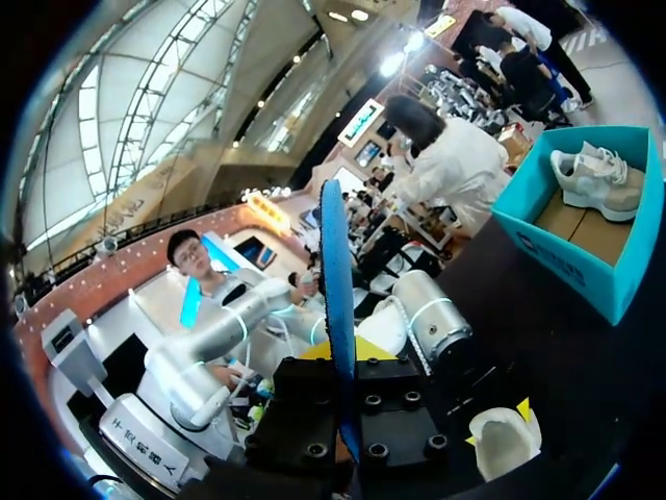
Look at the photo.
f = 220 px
larger camera distance the spot at column 189, row 324 or the spot at column 403, row 298 = The spot at column 189, row 324
